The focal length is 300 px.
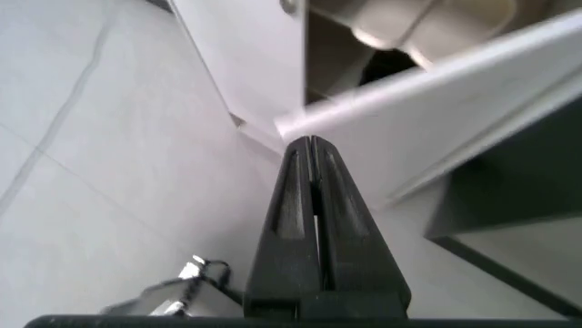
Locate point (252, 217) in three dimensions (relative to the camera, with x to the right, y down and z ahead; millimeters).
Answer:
(-125, 196, 1048)

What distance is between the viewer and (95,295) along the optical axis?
3.482ft

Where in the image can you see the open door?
[436, 100]

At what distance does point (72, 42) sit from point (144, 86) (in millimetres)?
432

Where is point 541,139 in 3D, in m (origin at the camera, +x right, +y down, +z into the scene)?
(0.434, -0.037, 0.497)

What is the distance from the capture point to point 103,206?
112.5cm

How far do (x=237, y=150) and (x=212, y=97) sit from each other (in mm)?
241

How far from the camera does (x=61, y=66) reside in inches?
50.42

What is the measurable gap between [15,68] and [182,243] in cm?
111.4

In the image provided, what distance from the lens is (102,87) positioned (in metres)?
1.232

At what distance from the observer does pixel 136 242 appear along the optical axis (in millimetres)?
1080

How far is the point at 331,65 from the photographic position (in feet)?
2.464

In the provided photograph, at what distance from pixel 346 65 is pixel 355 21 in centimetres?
26.2

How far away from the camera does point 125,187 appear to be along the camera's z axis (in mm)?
1125

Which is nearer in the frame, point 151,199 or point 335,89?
point 335,89

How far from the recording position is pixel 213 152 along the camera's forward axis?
3.632 ft
